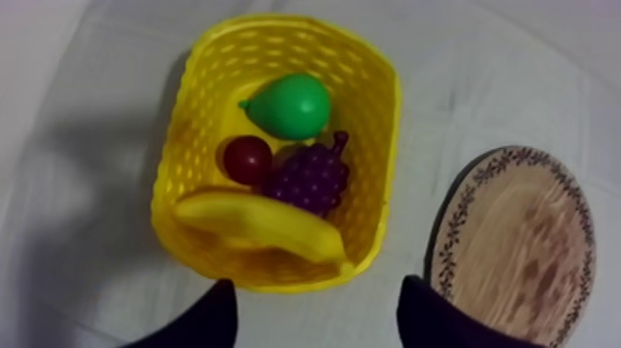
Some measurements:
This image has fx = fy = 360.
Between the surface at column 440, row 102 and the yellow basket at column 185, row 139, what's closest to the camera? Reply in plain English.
The surface at column 440, row 102 and the yellow basket at column 185, row 139 differ in depth, and the closer of them is the yellow basket at column 185, row 139.

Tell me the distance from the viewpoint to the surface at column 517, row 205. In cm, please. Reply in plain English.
The surface at column 517, row 205 lies at roughly 41.9 cm from the camera.

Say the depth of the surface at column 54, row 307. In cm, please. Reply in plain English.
The range from the camera to the surface at column 54, row 307 is 30.8 cm.

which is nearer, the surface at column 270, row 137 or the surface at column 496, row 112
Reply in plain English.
Between the surface at column 496, row 112 and the surface at column 270, row 137, the nearer to the camera turns out to be the surface at column 270, row 137.

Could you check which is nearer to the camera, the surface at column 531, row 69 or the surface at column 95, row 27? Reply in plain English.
In the comparison between the surface at column 531, row 69 and the surface at column 95, row 27, the closer to the camera is the surface at column 95, row 27.

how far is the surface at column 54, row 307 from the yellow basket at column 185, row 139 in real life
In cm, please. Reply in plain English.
Measured in 3D, the distance from the yellow basket at column 185, row 139 to the surface at column 54, row 307 is 25.7 cm.

